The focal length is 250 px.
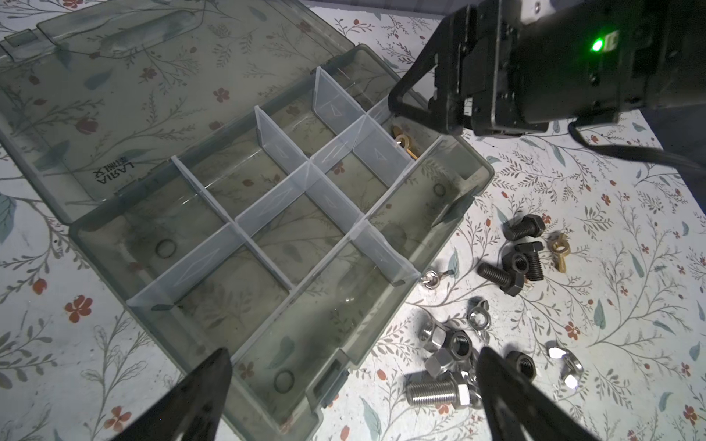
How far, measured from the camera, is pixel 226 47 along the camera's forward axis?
281mm

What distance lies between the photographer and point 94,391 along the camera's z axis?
169mm

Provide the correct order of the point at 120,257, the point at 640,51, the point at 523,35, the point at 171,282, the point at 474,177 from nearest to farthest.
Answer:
the point at 640,51 → the point at 523,35 → the point at 171,282 → the point at 120,257 → the point at 474,177

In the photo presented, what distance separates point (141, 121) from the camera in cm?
23.3

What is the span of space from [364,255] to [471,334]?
0.130 m

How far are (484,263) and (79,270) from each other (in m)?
0.357

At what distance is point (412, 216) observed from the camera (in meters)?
0.272

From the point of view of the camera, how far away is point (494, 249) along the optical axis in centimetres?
28.5

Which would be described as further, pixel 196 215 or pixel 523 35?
pixel 196 215

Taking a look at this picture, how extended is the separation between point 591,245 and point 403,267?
11.77 inches

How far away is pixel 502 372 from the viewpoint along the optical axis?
3.14 inches

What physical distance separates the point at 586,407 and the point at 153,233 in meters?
0.440

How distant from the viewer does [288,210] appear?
24.0cm

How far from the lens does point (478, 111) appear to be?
0.510 ft

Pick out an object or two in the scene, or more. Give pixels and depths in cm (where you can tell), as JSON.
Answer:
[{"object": "silver screw", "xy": [435, 394], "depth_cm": 20.7}, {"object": "containers", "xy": [306, 172], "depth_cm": 20.8}, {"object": "brass wing nut", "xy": [401, 142]}]

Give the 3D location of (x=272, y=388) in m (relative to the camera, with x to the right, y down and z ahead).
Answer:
(-0.062, 0.123, 0.193)

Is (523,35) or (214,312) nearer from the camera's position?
(523,35)

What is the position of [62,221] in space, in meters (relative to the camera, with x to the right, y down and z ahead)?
(-0.213, 0.001, 0.181)
